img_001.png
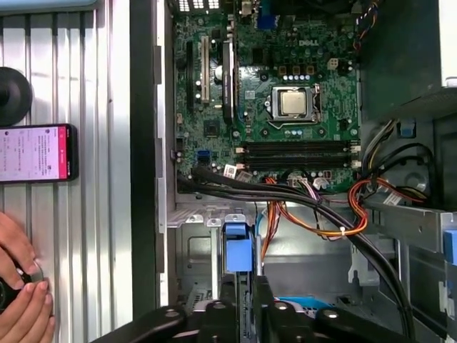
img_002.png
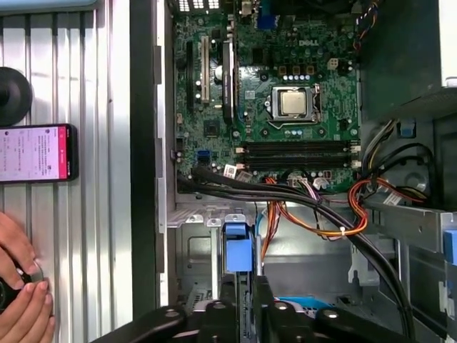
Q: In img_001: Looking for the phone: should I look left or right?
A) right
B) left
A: B
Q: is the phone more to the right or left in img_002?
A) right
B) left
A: B
